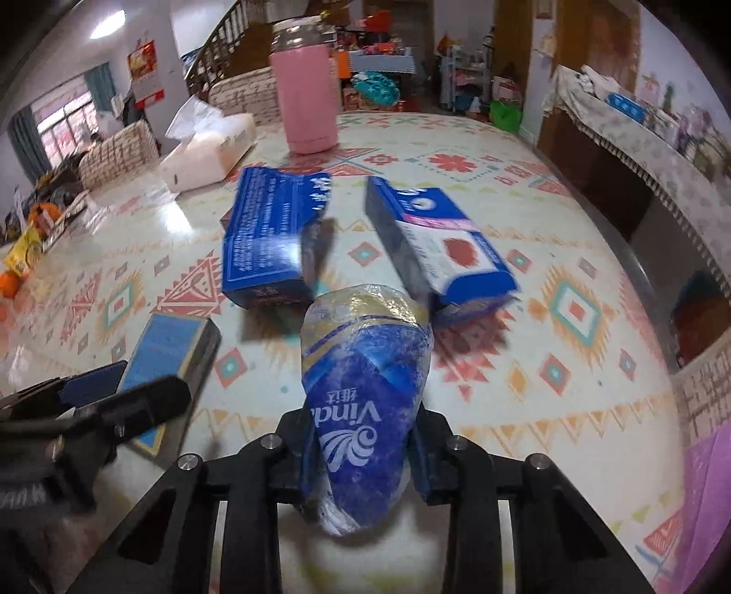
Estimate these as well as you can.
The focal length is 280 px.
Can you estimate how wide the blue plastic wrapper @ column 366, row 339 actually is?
37 mm
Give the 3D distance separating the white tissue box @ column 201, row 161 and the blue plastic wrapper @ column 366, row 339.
319 mm
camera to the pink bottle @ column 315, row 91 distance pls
241 mm
